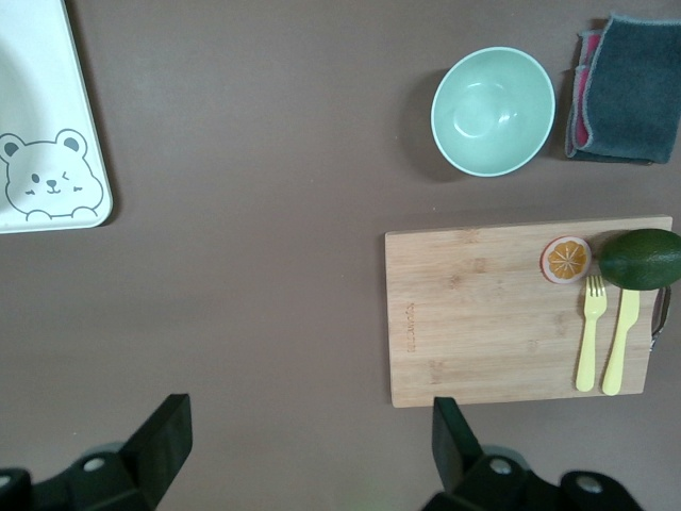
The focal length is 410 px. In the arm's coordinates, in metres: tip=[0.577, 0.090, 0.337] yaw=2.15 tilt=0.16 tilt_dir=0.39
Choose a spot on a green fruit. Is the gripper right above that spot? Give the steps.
Green fruit: pixel (642, 258)
Where the gripper would land: (339, 231)
Offset right in the picture: about 0.316 m
Offset up in the picture: about -0.017 m
Picture right, in the arm's axes = (cos(yaw), sin(yaw)) = (cos(2.15), sin(2.15)) = (-0.547, 0.837)
Picture up, in the arm's axes = (-sin(yaw), cos(yaw)) = (-0.837, -0.547)
Move = offset right * picture right + offset up * picture up = 0.316 * (-0.547, 0.837) + (-0.017) * (-0.837, -0.547) = (-0.159, 0.274) m
Goal = tip + move = (0.577, 0.090) + (-0.159, 0.274) = (0.418, 0.364) m
Distance to move = sqrt((-0.159)^2 + 0.274^2) = 0.317 m
Lined up (within 0.02 m)? 0.317 >= 0.02, so no
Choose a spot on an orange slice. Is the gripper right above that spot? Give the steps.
Orange slice: pixel (564, 260)
Where the gripper would land: (339, 231)
Offset right in the picture: about 0.264 m
Offset up in the picture: about -0.034 m
Picture right, in the arm's axes = (cos(yaw), sin(yaw)) = (cos(2.15), sin(2.15)) = (-0.547, 0.837)
Picture up, in the arm's axes = (-sin(yaw), cos(yaw)) = (-0.837, -0.547)
Move = offset right * picture right + offset up * picture up = 0.264 * (-0.547, 0.837) + (-0.034) * (-0.837, -0.547) = (-0.116, 0.240) m
Goal = tip + move = (0.577, 0.090) + (-0.116, 0.240) = (0.461, 0.330) m
Distance to move = sqrt((-0.116)^2 + 0.240^2) = 0.267 m
Lined up (within 0.02 m)? 0.267 >= 0.02, so no
